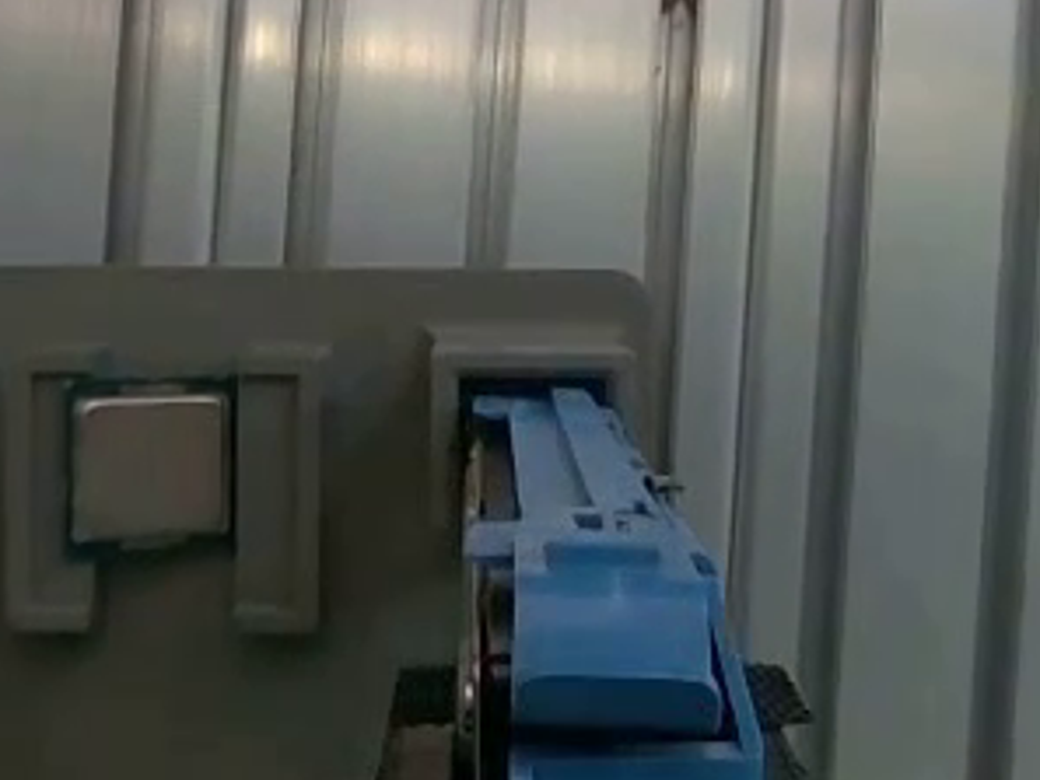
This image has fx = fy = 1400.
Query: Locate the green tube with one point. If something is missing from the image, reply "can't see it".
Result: can't see it
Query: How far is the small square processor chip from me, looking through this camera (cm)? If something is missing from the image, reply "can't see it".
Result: approximately 28.8 cm
